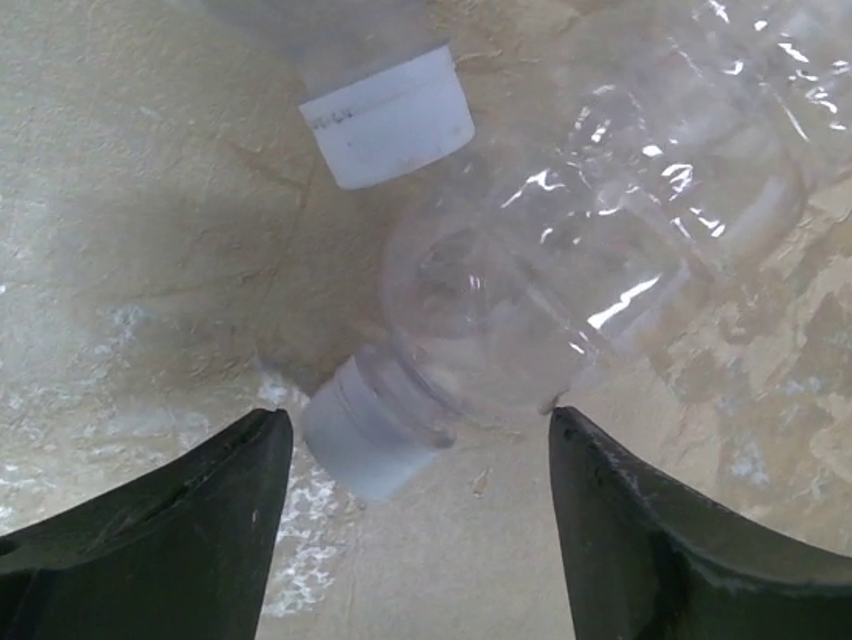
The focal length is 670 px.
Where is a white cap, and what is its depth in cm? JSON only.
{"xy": [394, 121], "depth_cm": 11.7}
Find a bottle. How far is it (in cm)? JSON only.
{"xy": [764, 67], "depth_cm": 19.8}
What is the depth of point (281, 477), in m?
0.142
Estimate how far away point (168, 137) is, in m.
0.148
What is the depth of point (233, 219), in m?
0.157
